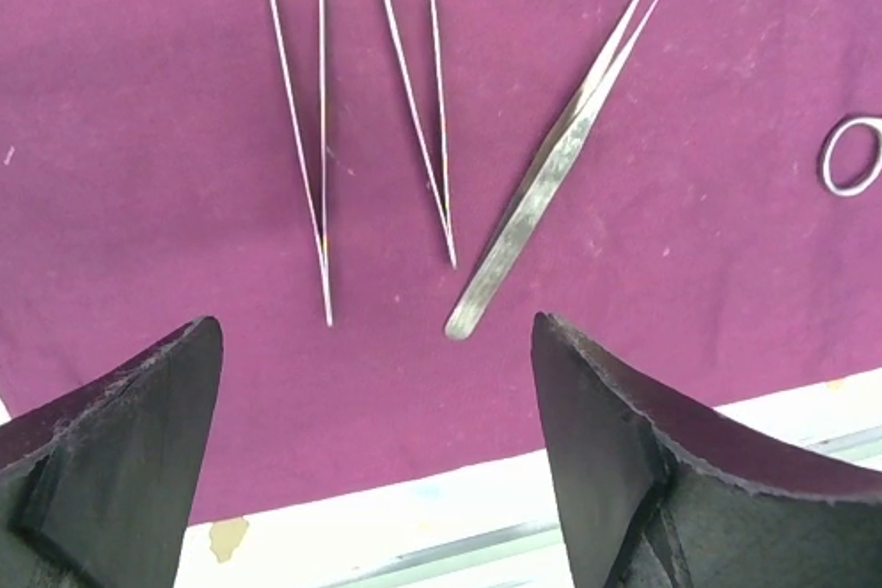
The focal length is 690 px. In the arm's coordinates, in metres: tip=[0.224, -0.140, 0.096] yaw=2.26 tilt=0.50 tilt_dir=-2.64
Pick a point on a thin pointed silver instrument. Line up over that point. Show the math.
Thin pointed silver instrument: at (320, 221)
Spot straight below the gripper: (361, 194)
Offset right in the picture ≈ -0.013 m
Offset up in the picture ≈ -0.008 m
Picture right, in the arm's axes = (cos(yaw), sin(yaw)) = (cos(2.26), sin(2.26)) = (-0.636, 0.772)
Picture up, in the arm's axes = (-sin(yaw), cos(yaw)) = (-0.772, -0.636)
Move = offset right × picture right + offset up × picture up = -0.013 × (-0.636, 0.772) + (-0.008) × (-0.772, -0.636) = (0.014, -0.005) m
Goal = tip + move = (0.224, -0.140) + (0.014, -0.005) = (0.238, -0.145) m
Distance to move = √(0.014² + (-0.005)²) = 0.015 m
Lined up before the move (within 0.02 m)? 0.015 < 0.02, so yes
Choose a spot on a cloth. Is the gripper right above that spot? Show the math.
Cloth: at (59, 61)
Spot straight below the gripper: (361, 194)
Offset right in the picture ≈ -0.088 m
Offset up in the picture ≈ 0.044 m
Picture right, in the arm's axes = (cos(yaw), sin(yaw)) = (cos(2.26), sin(2.26)) = (-0.636, 0.772)
Picture up, in the arm's axes = (-sin(yaw), cos(yaw)) = (-0.772, -0.636)
Move = offset right × picture right + offset up × picture up = -0.088 × (-0.636, 0.772) + 0.044 × (-0.772, -0.636) = (0.022, -0.096) m
Goal = tip + move = (0.224, -0.140) + (0.022, -0.096) = (0.246, -0.236) m
Distance to move = √(0.022² + (-0.096)²) = 0.098 m
Lined up (within 0.02 m)? 0.098 ≥ 0.02, so no
